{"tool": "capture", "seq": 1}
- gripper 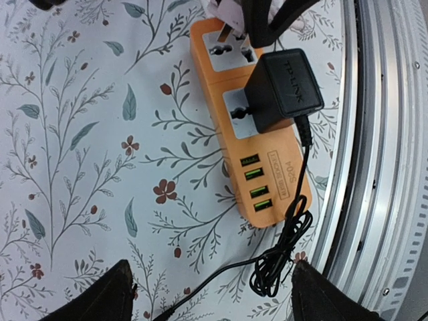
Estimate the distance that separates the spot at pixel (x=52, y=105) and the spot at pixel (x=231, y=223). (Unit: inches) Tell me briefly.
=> Approximately 7.6 inches.
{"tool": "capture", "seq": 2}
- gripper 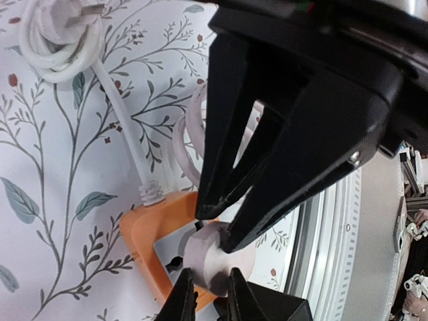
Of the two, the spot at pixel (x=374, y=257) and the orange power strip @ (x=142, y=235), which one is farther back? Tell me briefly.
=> The spot at pixel (x=374, y=257).
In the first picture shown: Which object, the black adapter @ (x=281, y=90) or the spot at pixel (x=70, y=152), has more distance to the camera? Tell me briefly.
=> The spot at pixel (x=70, y=152), by depth.
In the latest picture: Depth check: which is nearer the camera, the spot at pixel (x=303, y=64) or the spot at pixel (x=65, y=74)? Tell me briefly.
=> The spot at pixel (x=303, y=64) is nearer.
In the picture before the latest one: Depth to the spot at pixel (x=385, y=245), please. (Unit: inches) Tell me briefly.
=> 7.1 inches, roughly.
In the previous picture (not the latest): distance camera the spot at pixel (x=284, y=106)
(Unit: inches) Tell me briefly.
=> Depth: 4.0 inches.
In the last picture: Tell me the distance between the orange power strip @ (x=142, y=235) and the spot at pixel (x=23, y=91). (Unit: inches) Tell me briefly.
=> Around 4.3 inches.
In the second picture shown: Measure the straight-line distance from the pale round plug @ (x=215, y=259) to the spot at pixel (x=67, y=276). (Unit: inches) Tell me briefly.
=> roughly 3.5 inches
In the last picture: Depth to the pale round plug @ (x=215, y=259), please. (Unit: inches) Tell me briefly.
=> It's 3.5 inches away.
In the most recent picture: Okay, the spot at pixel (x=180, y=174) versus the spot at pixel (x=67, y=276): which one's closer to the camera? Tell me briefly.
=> The spot at pixel (x=67, y=276) is the nearer one.
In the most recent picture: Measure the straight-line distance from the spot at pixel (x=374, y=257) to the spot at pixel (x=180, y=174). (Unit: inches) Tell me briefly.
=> My estimate is 16.3 inches.
